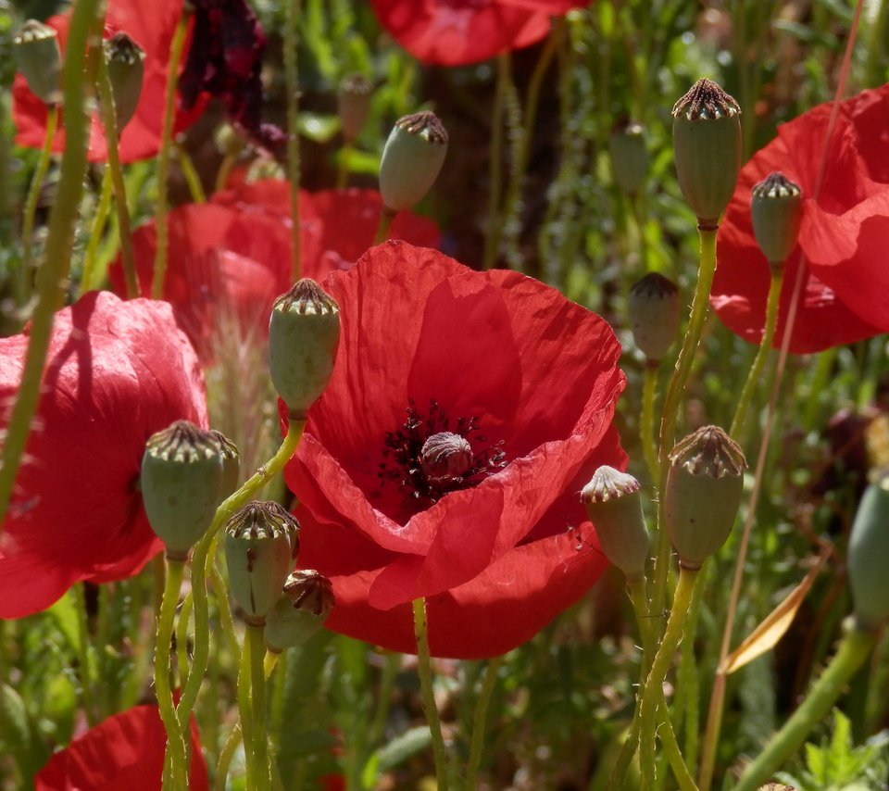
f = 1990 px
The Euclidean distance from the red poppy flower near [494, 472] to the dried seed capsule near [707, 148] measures 69 mm.
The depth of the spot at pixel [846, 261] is 276 mm.
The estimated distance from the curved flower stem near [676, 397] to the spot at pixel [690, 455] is 33 mm.
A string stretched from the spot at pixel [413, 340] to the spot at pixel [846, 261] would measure 62 mm.
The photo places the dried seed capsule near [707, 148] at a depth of 250 mm.
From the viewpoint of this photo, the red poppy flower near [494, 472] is 298 mm away.
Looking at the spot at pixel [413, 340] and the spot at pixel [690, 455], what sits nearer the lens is the spot at pixel [690, 455].
